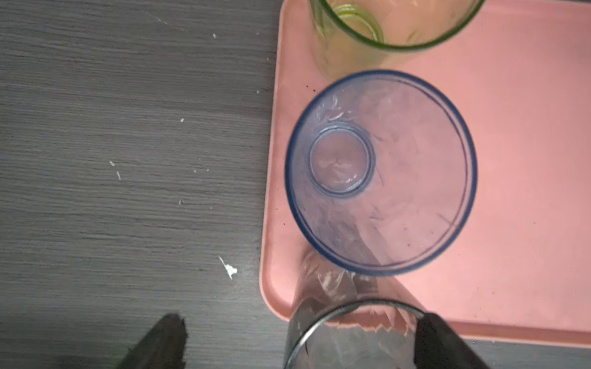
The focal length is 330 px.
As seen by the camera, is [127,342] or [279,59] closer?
[279,59]

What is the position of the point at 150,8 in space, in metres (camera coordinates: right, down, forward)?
(-0.125, -0.141, 0.265)

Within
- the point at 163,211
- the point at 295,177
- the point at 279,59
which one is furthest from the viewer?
the point at 163,211

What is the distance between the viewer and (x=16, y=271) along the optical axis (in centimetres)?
28.5

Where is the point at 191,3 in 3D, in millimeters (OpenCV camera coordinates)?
(-89, -146, 265)

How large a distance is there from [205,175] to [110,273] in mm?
114

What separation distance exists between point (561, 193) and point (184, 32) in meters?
0.353

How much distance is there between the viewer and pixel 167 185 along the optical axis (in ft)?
0.923

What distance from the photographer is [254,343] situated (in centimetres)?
29.6

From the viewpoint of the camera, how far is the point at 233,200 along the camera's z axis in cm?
28.4

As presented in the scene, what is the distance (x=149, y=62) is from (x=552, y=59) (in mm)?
350

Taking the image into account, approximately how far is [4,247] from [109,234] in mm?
89

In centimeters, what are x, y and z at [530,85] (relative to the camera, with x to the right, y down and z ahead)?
(20.5, -8.2, 27.7)

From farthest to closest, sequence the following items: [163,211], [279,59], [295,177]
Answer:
[163,211], [279,59], [295,177]

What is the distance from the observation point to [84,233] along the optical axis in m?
0.284

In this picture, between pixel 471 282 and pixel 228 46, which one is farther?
pixel 471 282

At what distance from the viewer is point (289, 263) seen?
28.8cm

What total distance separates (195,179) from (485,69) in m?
0.267

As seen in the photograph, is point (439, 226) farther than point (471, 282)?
No

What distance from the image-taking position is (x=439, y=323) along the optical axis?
0.093 meters

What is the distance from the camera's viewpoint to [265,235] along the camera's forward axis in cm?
28.4

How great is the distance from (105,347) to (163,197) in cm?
13.0

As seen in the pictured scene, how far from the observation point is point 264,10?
0.268 m
